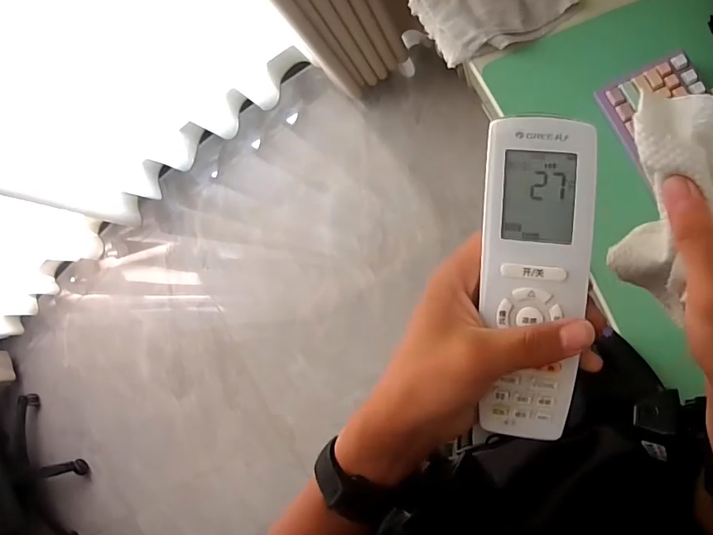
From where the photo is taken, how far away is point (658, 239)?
222 mm

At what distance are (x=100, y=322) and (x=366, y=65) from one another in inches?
53.92

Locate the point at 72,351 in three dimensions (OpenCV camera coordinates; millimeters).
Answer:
(-1188, 308, 1855)

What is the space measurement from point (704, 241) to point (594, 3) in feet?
1.980

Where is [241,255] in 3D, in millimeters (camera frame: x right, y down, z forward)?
(-380, -43, 1653)

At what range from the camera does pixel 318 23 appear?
3.540ft

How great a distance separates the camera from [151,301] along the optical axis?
175.7cm

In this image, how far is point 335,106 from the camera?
1.680m

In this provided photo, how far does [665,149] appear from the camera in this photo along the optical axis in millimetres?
189

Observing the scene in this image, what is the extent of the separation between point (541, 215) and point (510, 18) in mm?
516

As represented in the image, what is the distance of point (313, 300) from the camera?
1583 mm

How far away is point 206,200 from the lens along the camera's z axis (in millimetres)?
1735

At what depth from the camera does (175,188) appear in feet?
5.899

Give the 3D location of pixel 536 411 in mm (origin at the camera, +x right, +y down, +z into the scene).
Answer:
(89, 72, 238)

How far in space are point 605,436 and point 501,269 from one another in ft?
0.597

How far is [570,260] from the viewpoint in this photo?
0.224m
